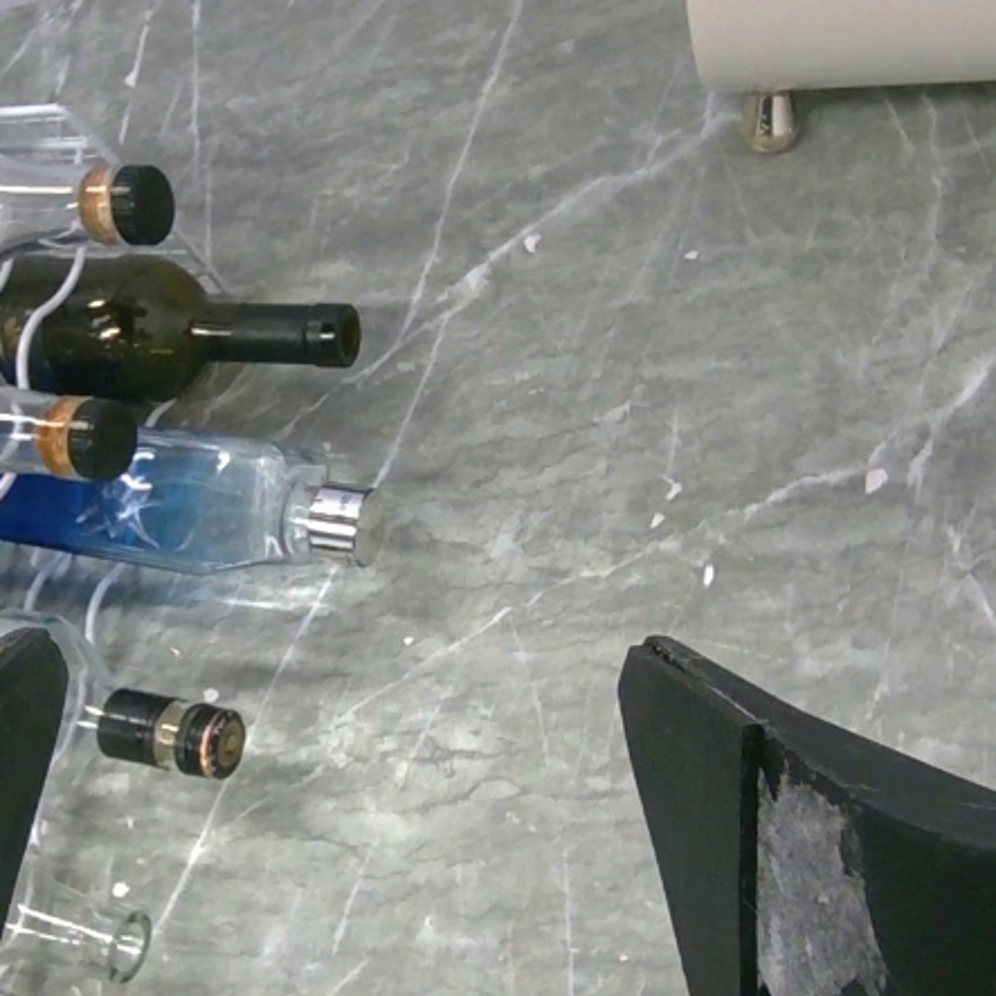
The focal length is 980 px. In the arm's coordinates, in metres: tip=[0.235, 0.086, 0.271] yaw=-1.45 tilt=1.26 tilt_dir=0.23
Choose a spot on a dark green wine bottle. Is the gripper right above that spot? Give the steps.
Dark green wine bottle: at (131, 338)
Where the gripper would land: (581, 814)
Offset right in the picture ≈ -0.186 m
Offset up in the picture ≈ 0.217 m
Picture right, in the arm's axes = (cos(yaw), sin(yaw)) = (cos(-1.45), sin(-1.45)) = (0.121, -0.993)
Picture up, in the arm's axes = (-sin(yaw), cos(yaw)) = (0.993, 0.121)
Move = offset right * picture right + offset up * picture up = -0.186 * (0.121, -0.993) + 0.217 * (0.993, 0.121) = (0.193, 0.211) m
New position = tip + move = (0.235, 0.086) + (0.193, 0.211) = (0.428, 0.297) m
Distance to move = sqrt(0.193^2 + 0.211^2) = 0.286 m
Lined up (within 0.02 m)? 0.286 >= 0.02, so no
